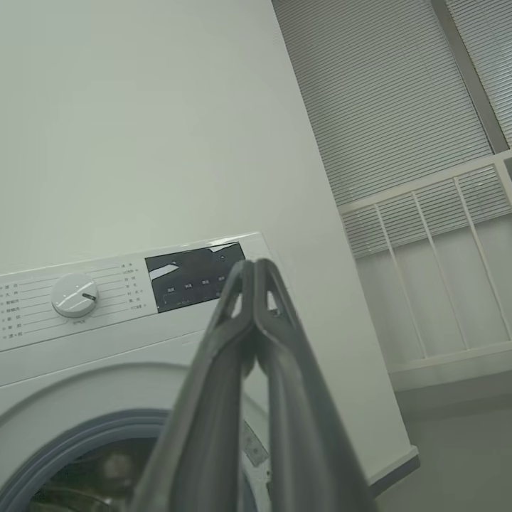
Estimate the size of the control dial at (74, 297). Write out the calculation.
Actual size ≈ 5.7 cm
Endpoints: (74, 274), (74, 317)
Size in pixels = 317 - 274 = 43 px
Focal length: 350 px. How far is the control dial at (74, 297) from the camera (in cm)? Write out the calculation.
Depth = focal length × actual size / size in pixels = 350 × 5.7 / 43 = 46.4 cm
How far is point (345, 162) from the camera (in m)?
2.142
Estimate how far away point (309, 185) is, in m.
1.397
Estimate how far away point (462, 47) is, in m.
1.769
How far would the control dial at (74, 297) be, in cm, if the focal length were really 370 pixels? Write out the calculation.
Depth = focal length × actual size / size in pixels = 370 × 5.7 / 43 = 49.0 cm
